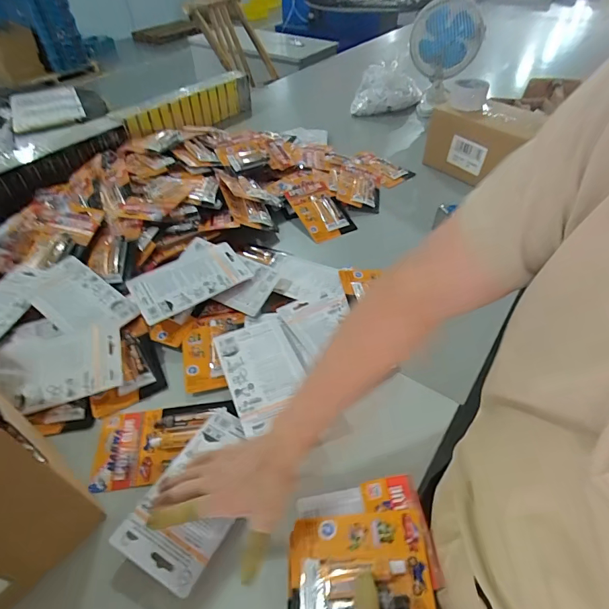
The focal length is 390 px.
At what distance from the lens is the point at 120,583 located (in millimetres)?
435

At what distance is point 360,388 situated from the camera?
1.358 ft

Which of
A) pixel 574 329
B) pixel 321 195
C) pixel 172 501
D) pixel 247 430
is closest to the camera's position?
pixel 574 329

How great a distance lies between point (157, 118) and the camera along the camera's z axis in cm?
112.7

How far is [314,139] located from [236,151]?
0.870ft

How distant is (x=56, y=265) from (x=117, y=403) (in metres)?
0.315

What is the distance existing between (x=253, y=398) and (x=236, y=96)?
48.96 inches

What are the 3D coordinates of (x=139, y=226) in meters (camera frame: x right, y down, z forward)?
(-0.324, -0.153, 0.771)

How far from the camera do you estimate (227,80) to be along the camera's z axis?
4.273 feet

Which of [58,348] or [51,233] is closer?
[58,348]

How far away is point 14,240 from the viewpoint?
826 millimetres

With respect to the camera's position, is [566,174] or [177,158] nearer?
[566,174]

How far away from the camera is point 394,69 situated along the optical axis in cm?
122.4

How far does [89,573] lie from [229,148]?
90.5cm

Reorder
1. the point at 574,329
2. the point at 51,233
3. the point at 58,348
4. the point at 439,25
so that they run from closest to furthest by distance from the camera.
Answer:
the point at 574,329
the point at 58,348
the point at 51,233
the point at 439,25

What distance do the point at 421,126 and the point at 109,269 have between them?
3.322 ft

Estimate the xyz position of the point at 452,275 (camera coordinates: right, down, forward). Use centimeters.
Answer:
(12.2, -2.4, 32.3)

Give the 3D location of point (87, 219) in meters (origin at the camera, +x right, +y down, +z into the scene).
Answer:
(-0.437, -0.171, 0.789)

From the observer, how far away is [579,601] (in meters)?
0.221

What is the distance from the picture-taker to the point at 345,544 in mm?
412

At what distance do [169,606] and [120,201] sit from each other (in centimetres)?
70.2

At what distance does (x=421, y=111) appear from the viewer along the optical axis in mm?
1286
